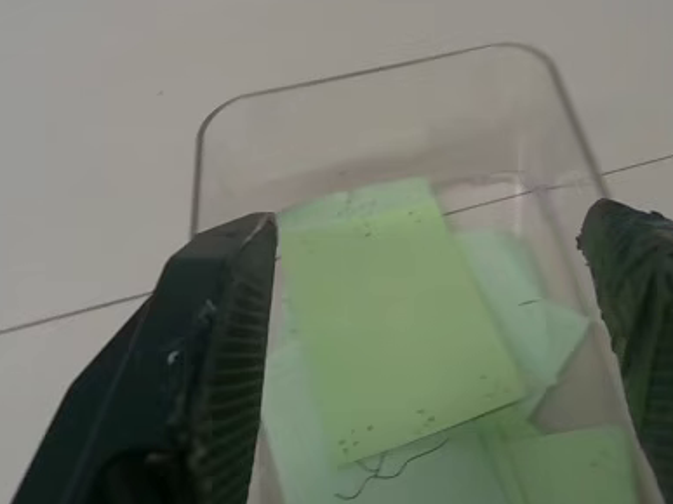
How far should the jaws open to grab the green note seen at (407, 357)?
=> approx. 6 centimeters
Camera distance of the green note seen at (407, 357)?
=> approx. 19 centimeters
